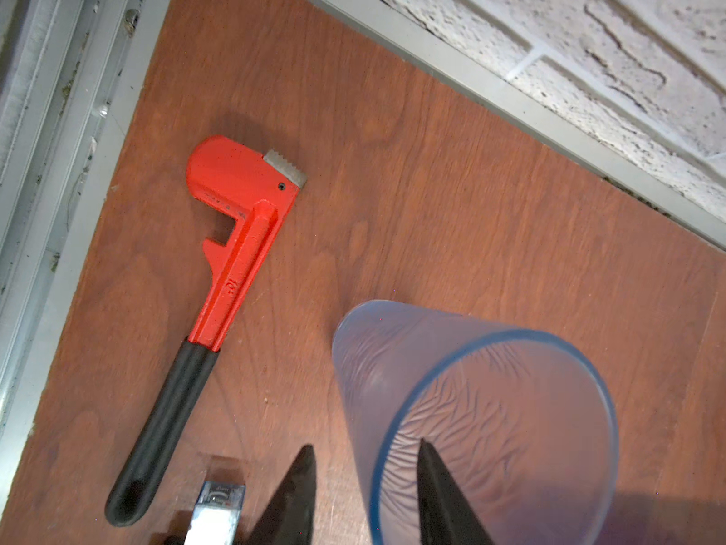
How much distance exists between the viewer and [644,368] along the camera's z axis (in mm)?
289

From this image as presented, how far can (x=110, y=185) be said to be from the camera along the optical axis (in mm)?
182

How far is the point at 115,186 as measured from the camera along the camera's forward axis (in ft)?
0.596

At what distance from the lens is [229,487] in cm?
19.8

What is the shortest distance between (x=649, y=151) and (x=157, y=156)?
0.395 meters

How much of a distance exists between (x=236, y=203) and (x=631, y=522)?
0.453 m

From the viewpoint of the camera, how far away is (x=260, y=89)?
7.83 inches

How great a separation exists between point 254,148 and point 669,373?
42.4 centimetres

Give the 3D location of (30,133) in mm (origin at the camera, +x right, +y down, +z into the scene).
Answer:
(-213, -83, 204)

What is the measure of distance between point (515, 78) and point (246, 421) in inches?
12.62

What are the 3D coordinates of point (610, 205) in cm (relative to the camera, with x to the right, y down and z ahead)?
(22.0, -5.5, 27.0)

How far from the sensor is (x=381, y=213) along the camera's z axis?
0.221 metres

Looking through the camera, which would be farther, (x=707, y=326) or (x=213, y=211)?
(x=707, y=326)

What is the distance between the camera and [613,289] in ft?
0.904

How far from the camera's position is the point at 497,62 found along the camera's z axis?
24.7 cm

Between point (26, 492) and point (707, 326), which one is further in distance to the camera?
point (707, 326)

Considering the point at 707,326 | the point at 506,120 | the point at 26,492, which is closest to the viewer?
the point at 26,492

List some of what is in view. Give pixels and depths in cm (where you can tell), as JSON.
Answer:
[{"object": "red pipe wrench", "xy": [242, 236], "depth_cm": 18.3}, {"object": "clear tumbler", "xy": [473, 425]}]
